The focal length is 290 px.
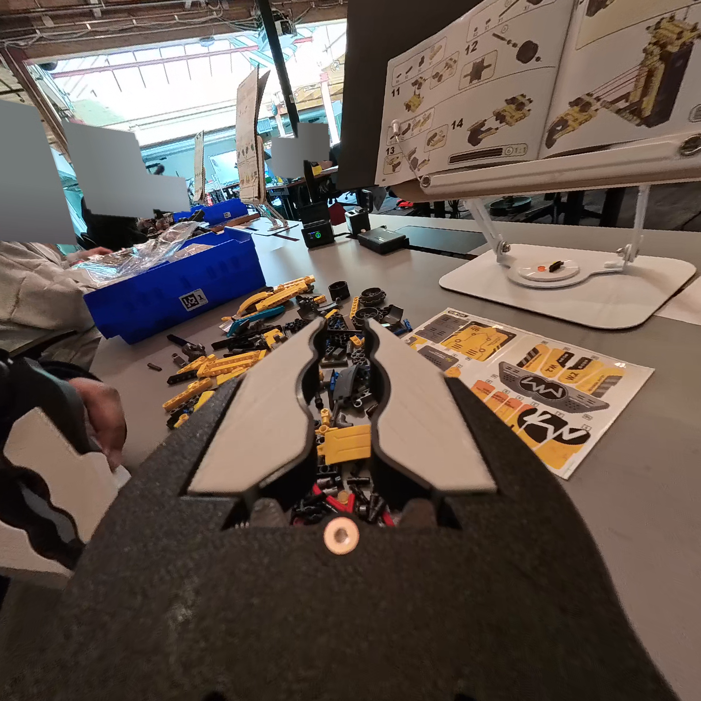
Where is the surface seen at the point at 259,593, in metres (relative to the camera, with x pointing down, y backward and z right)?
(0.037, -0.045, -0.014)

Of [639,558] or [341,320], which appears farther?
[341,320]

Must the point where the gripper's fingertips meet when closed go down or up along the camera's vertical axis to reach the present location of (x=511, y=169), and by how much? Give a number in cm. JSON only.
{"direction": "up", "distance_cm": 13.8}

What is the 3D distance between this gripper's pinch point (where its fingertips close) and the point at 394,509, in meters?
0.120

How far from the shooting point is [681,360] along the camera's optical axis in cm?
22.3

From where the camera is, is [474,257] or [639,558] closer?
[639,558]

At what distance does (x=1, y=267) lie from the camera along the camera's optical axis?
63.6 cm

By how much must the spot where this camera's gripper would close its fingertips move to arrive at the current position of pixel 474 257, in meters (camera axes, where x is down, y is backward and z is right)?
(-0.129, -0.304, 0.193)

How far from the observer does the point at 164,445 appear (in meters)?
0.073

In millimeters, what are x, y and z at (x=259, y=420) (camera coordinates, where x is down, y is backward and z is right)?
(19, -80, -25)

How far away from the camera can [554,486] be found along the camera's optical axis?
6.5 centimetres

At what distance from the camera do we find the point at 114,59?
4659 millimetres

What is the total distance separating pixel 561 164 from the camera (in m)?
0.223

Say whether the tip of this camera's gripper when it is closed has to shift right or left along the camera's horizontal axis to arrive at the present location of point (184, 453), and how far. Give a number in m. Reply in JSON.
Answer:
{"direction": "left", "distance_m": 0.040}

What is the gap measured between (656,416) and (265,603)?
0.854ft

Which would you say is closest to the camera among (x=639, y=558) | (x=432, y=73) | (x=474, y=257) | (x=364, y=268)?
(x=639, y=558)

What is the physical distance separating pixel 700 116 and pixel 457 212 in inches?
78.18

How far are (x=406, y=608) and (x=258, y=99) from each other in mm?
1486

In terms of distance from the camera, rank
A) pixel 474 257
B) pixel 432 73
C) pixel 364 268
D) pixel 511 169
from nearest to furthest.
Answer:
pixel 511 169
pixel 432 73
pixel 474 257
pixel 364 268

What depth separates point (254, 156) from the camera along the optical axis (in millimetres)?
1177

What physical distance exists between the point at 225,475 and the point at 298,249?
2.560 feet

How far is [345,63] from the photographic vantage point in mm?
376

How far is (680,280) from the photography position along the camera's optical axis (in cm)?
29.3

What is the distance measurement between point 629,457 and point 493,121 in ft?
0.909

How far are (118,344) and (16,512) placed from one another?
17.96 inches

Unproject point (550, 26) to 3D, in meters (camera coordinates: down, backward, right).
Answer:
(-0.242, -0.220, 0.149)

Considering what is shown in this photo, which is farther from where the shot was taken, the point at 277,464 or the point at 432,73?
the point at 432,73
